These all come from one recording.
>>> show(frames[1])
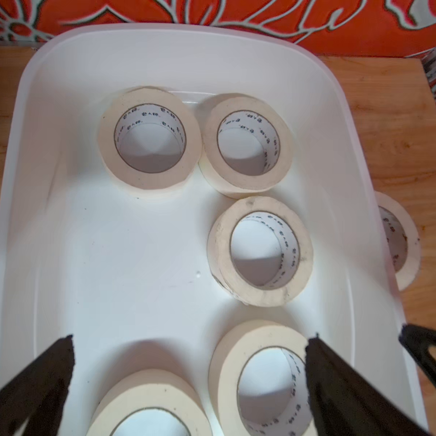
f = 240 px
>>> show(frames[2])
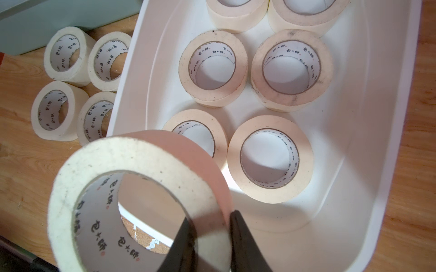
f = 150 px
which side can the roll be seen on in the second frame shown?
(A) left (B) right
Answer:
A
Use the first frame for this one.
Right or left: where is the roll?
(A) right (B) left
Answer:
B
